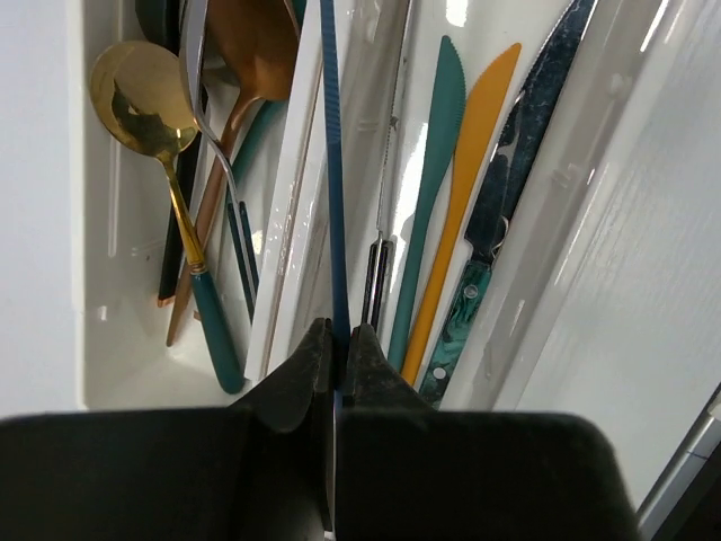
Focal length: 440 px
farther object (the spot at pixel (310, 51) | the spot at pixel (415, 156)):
The spot at pixel (415, 156)
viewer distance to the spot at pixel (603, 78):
0.15 m
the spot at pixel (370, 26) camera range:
0.14 m
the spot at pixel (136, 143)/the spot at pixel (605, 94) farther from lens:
The spot at pixel (136, 143)
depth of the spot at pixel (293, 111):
0.14 m
